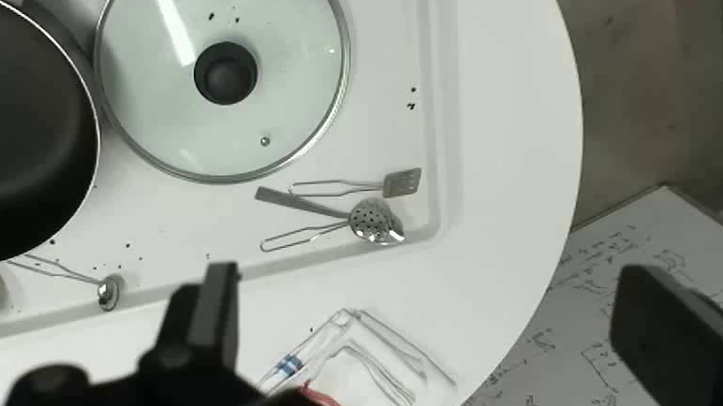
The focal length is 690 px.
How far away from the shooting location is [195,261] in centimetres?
74.4

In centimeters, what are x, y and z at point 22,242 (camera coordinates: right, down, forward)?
(-31.3, 3.7, 60.8)

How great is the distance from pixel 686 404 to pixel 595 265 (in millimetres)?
1547

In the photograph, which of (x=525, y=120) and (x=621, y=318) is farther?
(x=525, y=120)

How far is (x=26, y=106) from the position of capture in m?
0.63

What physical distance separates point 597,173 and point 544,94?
103.3cm

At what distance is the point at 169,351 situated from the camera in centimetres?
11.2

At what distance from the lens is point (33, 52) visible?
24.09 inches

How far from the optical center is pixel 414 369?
0.85 meters

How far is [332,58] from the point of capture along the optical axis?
0.68 metres

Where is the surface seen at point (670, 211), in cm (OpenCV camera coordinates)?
(71.5, 2.1, 168.7)

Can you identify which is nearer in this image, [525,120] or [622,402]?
[525,120]

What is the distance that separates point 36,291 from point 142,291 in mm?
113

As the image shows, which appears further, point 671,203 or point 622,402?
point 671,203

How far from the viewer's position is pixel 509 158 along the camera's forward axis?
78.1cm

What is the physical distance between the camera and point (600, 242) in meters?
1.68

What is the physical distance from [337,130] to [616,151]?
3.845 feet

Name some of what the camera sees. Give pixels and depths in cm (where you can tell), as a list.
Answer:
- glass lid (225, 62)
- white tray (171, 237): 72.5 cm
